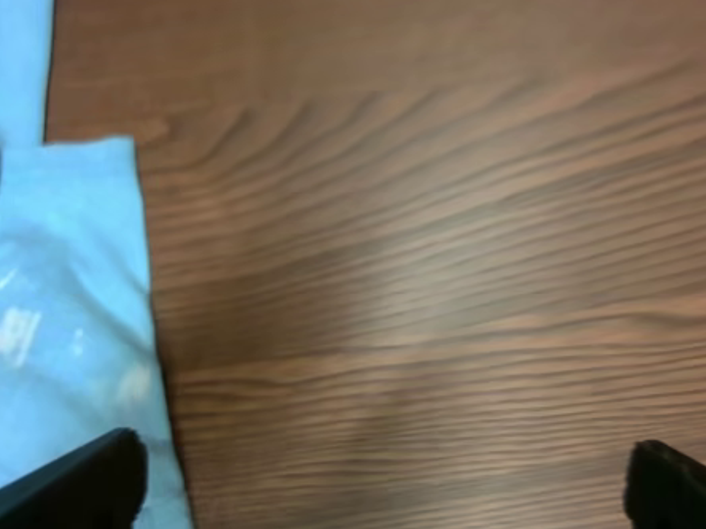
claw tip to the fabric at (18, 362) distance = 0.202 meters
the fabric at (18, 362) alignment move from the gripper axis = left 0.159 meters, then down 0.058 meters
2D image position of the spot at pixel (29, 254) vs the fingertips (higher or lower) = higher
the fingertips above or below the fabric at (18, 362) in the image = below
